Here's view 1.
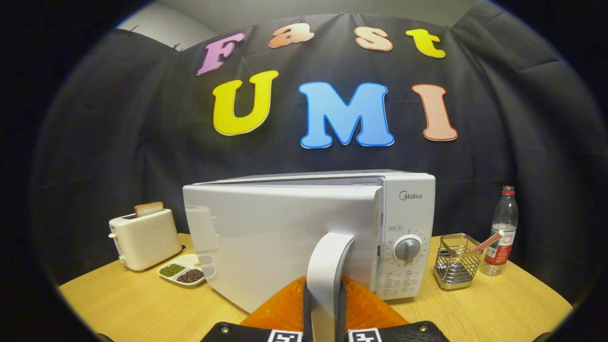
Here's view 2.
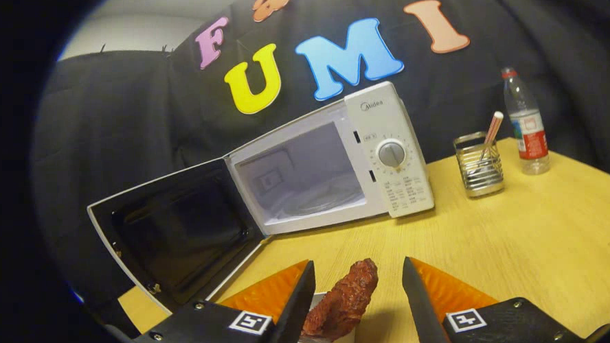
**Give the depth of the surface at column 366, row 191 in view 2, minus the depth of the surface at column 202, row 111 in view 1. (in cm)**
-42.0 centimetres

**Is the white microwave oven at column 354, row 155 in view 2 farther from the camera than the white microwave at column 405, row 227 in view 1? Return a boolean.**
True

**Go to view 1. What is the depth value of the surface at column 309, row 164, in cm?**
71.2 centimetres

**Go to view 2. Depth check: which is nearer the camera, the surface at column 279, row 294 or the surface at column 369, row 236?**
The surface at column 279, row 294

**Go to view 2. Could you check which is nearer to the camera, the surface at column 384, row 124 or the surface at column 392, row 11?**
The surface at column 384, row 124

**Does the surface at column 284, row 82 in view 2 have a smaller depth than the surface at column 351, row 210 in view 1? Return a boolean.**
False

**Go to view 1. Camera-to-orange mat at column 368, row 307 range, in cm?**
7.6 centimetres

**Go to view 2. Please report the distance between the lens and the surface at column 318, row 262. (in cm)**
33.2 centimetres

